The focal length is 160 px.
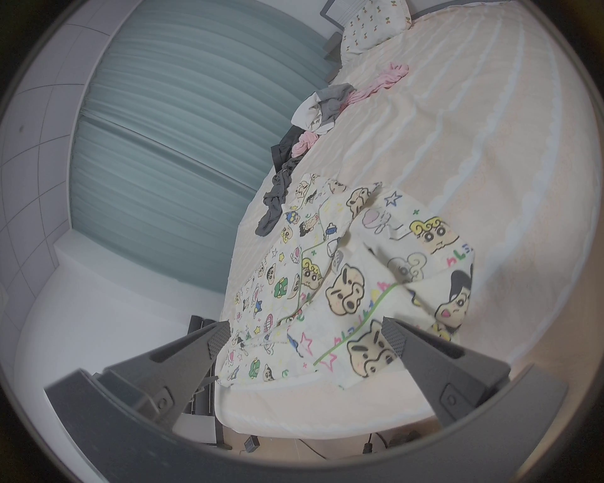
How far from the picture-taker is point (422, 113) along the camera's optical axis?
17.6 cm

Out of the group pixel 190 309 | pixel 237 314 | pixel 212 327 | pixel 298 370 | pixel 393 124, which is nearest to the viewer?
pixel 212 327

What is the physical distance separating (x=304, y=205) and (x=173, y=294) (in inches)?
92.00

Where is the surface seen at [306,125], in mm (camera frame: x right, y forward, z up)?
(19, 550, 451)

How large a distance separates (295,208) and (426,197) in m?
0.332

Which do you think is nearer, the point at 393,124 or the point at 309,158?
the point at 393,124

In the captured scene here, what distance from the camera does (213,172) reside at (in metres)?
1.397

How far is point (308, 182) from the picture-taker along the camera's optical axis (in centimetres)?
41.9

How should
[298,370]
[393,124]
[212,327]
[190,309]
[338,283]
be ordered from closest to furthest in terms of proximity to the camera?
[212,327], [338,283], [298,370], [393,124], [190,309]

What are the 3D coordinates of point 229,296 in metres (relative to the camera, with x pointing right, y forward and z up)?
(-0.358, 0.745, -0.273)

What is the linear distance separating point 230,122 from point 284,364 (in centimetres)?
170.4

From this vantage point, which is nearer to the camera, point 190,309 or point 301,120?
point 301,120

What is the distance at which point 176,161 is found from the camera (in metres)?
1.235

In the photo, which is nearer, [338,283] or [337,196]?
[338,283]

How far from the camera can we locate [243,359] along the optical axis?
1.057 ft

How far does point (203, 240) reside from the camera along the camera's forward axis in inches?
70.30

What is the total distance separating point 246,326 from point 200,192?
1.569 metres

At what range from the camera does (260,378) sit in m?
0.246

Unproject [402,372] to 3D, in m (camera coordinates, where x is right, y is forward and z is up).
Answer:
(0.087, 0.102, -0.113)

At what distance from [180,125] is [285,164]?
136.9cm

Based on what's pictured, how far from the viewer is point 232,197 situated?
1.581 meters

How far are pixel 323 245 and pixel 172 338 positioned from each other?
7.409 feet

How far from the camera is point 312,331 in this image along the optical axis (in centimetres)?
16.1
